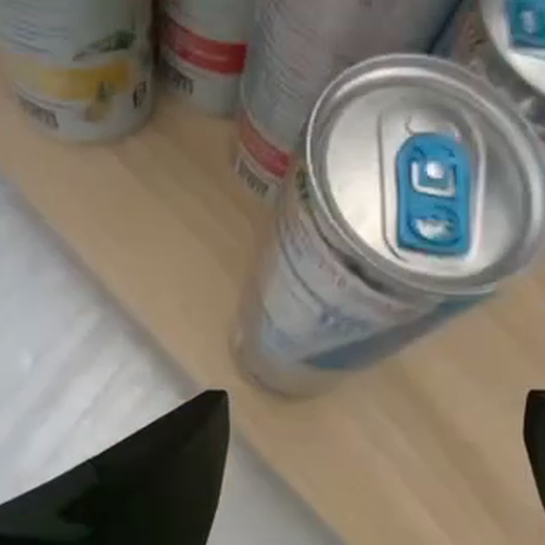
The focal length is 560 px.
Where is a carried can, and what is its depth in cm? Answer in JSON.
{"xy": [71, 42], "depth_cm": 17.6}
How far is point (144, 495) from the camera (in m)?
0.068
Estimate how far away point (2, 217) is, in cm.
25.8
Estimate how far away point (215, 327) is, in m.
0.223
